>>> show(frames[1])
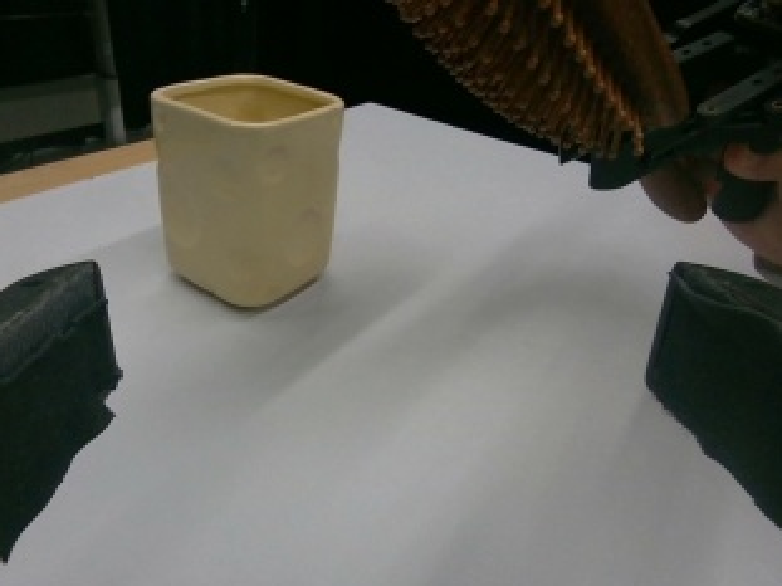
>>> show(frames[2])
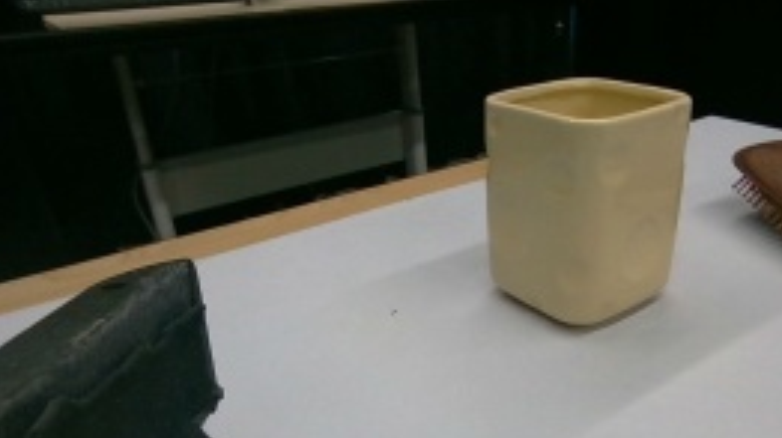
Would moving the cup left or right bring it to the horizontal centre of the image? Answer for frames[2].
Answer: left
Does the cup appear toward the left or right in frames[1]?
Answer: left
